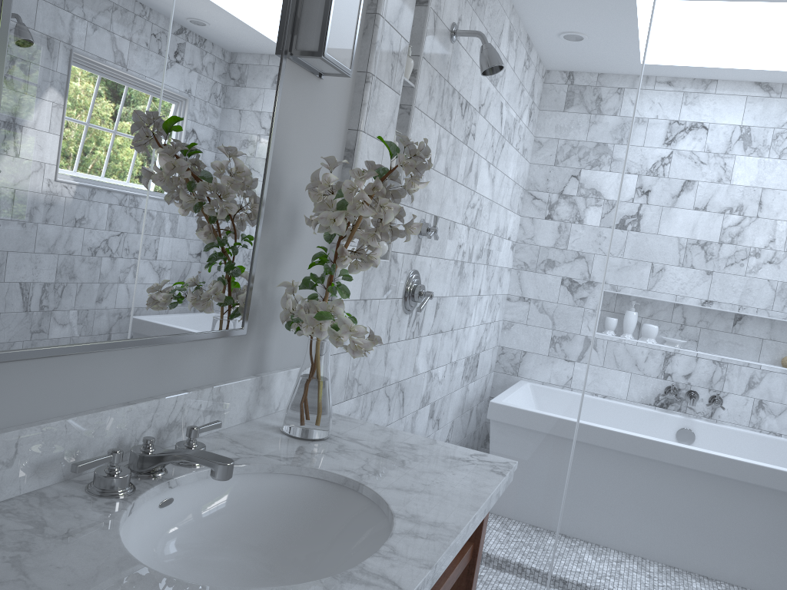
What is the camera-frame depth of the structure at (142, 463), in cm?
123.8
